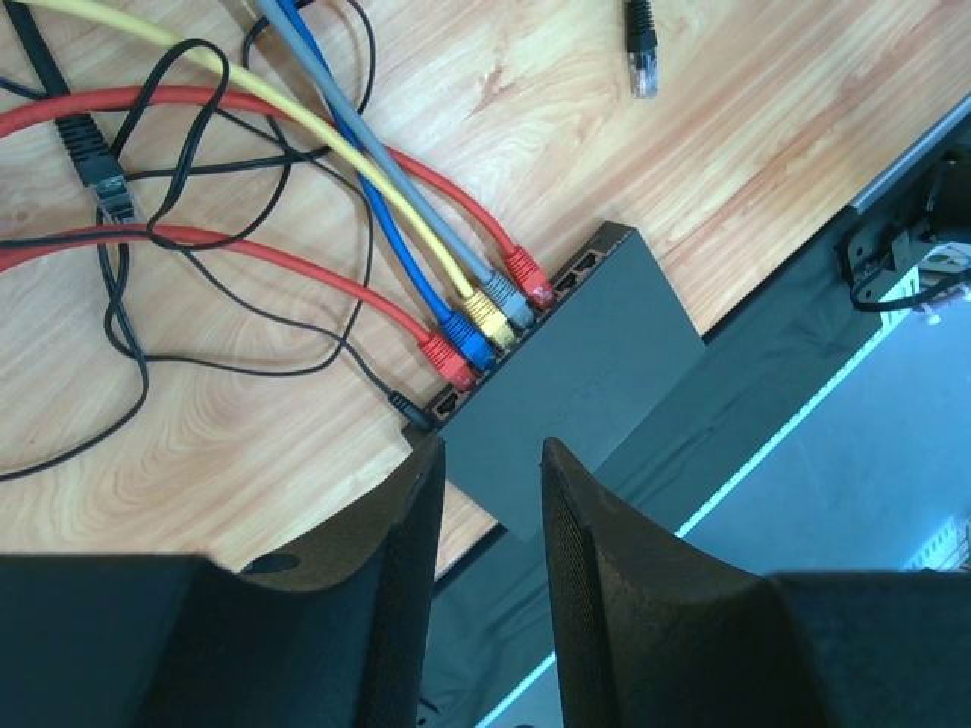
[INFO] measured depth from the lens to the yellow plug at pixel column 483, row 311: 285 mm.
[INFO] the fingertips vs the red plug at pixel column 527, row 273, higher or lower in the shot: Lower.
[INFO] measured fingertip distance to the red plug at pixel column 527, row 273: 157 mm.
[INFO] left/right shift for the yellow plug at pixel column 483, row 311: Left: 6 mm.
